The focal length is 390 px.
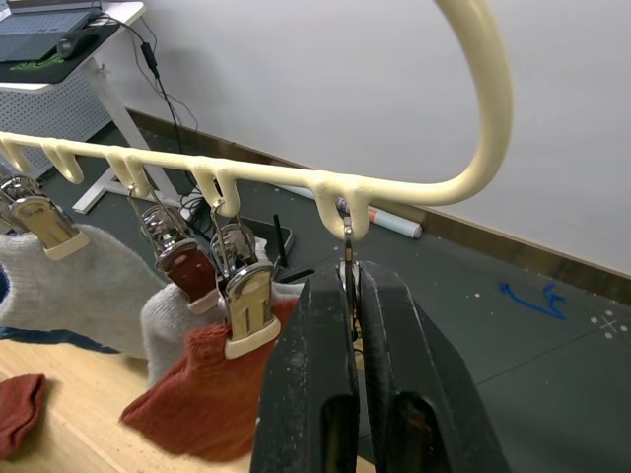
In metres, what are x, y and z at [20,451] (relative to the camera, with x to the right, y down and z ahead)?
(-0.251, 0.184, 0.323)

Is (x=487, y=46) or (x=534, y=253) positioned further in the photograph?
(x=534, y=253)

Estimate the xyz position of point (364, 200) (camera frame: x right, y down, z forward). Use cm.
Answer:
(1.2, -0.9, 10.0)

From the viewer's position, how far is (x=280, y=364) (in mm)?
66

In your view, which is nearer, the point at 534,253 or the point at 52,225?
the point at 52,225

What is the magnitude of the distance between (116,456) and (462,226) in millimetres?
1091

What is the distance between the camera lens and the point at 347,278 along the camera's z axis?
90mm

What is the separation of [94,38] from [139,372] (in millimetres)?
890

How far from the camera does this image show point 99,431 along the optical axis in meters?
0.33

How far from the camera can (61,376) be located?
36.1 centimetres

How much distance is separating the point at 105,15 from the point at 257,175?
1.16 meters

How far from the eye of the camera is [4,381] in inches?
13.96

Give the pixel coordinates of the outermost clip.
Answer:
(347,258)

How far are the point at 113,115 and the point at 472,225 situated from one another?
1086 millimetres

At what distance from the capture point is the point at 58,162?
180mm

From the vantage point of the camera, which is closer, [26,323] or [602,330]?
[26,323]

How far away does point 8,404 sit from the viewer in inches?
13.44

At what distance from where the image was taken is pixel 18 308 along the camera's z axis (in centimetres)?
19.3
